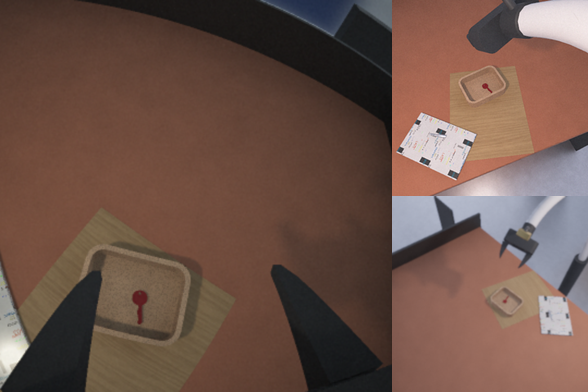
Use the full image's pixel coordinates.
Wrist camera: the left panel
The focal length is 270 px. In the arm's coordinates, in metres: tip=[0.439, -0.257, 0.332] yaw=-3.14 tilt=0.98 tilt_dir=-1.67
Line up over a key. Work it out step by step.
Key: at (139, 302)
Where the gripper would land if it went straight down: (144, 306)
Gap right in the image ≈ -0.007 m
Gap up in the image ≈ 0.007 m
Image right, in the arm's axes = (cos(yaw), sin(yaw)) = (cos(-3.14), sin(-3.14)) = (-1.000, -0.002)
Image up, in the arm's axes = (-sin(yaw), cos(yaw)) = (0.002, -1.000)
Move = gap right · image right + gap up · image up = -0.007 · (-1.000, -0.002) + 0.007 · (0.002, -1.000) = (0.007, -0.007) m
Goal = tip + move = (0.439, -0.257) + (0.007, -0.007) = (0.446, -0.264) m
Distance to move = √(0.007² + (-0.007)²) = 0.010 m
Lined up before the move (within 0.02 m)? 0.010 < 0.02, so yes
